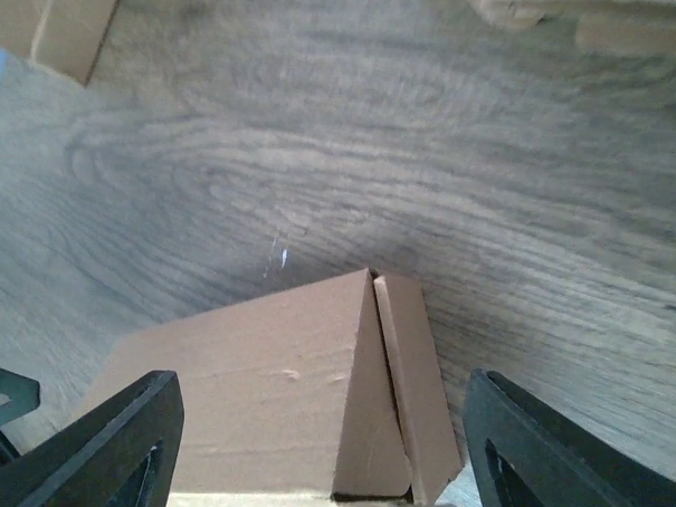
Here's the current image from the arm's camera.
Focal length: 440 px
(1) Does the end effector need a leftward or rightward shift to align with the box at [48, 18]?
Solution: left
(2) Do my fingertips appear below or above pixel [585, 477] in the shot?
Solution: above
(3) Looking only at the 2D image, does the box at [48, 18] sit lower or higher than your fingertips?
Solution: higher
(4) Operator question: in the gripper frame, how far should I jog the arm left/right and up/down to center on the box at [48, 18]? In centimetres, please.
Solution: left by 24.1 centimetres and up by 8.7 centimetres
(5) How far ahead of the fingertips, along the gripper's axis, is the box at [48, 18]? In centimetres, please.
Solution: 35.0 centimetres
